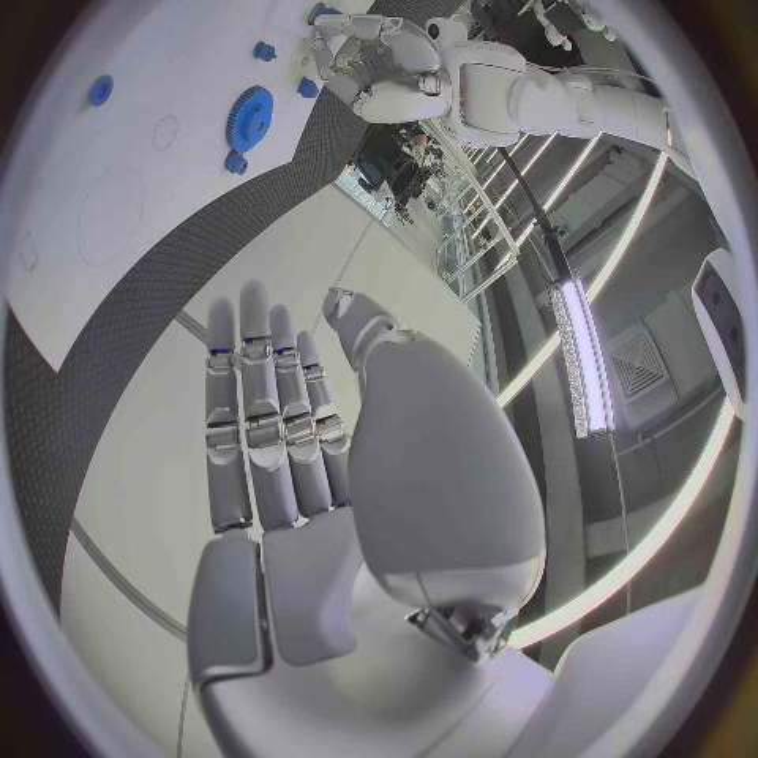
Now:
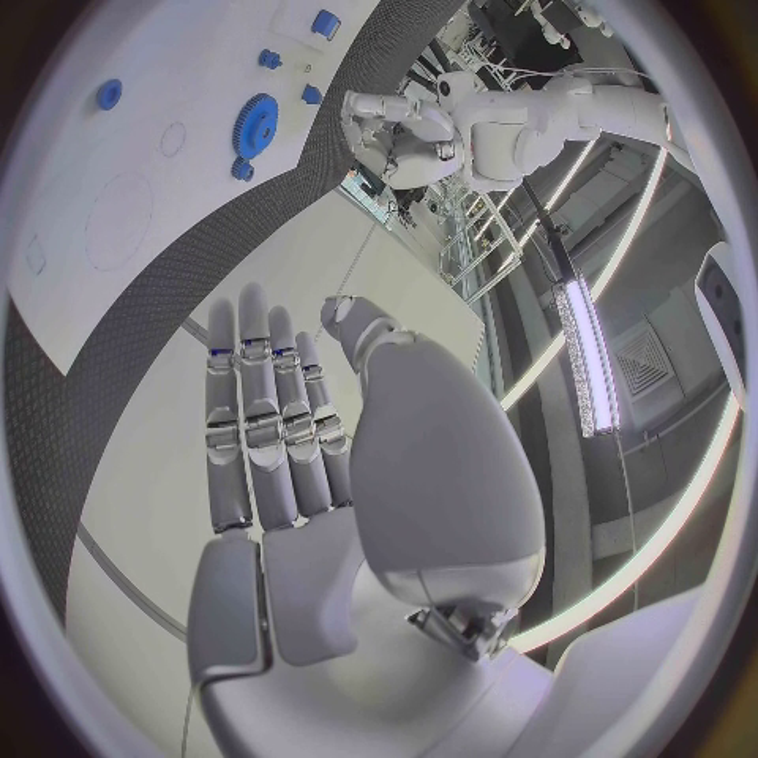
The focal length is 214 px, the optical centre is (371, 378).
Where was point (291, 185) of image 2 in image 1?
[286, 179]
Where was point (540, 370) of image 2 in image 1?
[535, 369]
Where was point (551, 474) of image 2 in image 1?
[545, 473]
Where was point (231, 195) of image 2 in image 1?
[224, 188]
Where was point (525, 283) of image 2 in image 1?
[521, 282]
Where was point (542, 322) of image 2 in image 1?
[538, 322]
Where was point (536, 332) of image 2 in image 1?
[531, 331]
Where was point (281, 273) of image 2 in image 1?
[277, 268]
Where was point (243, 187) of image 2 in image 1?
[237, 180]
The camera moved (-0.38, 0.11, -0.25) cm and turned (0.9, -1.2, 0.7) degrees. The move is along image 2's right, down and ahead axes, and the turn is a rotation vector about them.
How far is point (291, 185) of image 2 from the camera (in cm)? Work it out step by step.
In image 1: (286, 179)
Lens distortion: too large to triangulate
Depth by eye ≈ 33.5 cm
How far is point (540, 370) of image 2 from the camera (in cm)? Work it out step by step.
In image 1: (535, 369)
Lens distortion: too large to triangulate
Depth by eye ≈ 131.5 cm
